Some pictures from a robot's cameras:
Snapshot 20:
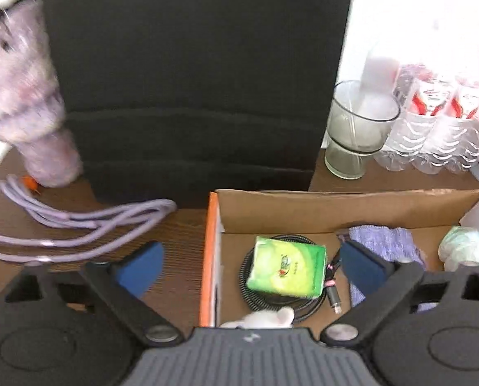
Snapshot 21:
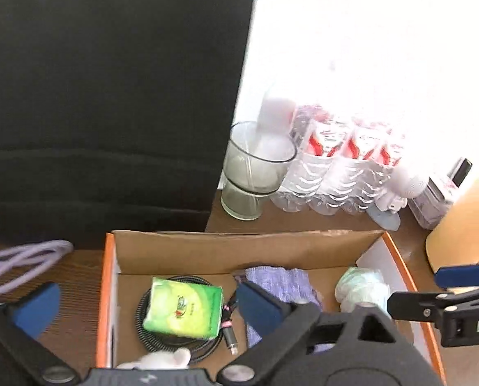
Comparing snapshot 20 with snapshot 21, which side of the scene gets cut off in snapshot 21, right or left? Left.
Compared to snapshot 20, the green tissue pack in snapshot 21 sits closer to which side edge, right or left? Left.
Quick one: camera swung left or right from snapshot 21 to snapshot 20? Left.
